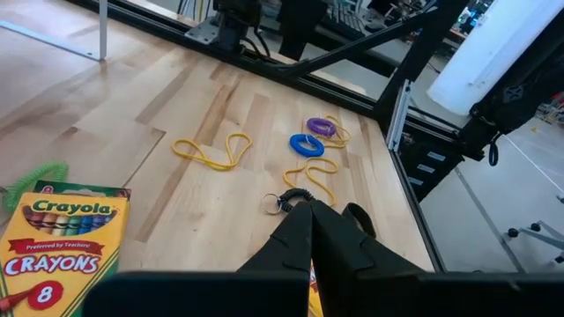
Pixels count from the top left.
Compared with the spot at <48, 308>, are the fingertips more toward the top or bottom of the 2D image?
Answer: top
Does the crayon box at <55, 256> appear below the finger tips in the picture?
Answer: yes
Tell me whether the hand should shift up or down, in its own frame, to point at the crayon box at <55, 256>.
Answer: down
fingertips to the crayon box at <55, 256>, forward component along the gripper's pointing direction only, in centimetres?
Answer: about 6.6 cm
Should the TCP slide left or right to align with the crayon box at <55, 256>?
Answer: left
